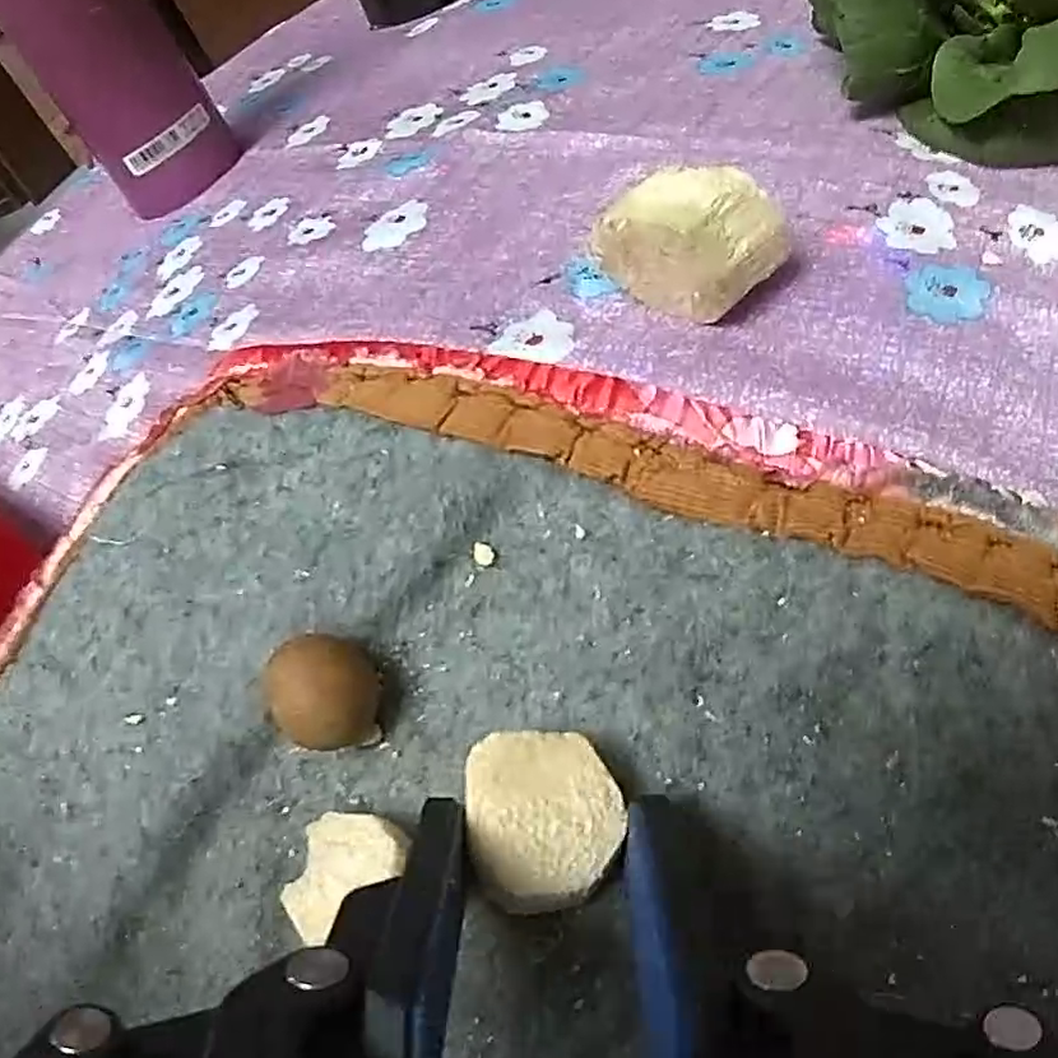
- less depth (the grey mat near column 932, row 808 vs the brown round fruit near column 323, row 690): grey mat
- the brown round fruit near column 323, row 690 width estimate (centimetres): 2.4
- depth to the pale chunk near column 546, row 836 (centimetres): 11.7
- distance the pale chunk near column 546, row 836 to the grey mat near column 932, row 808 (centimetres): 6.2
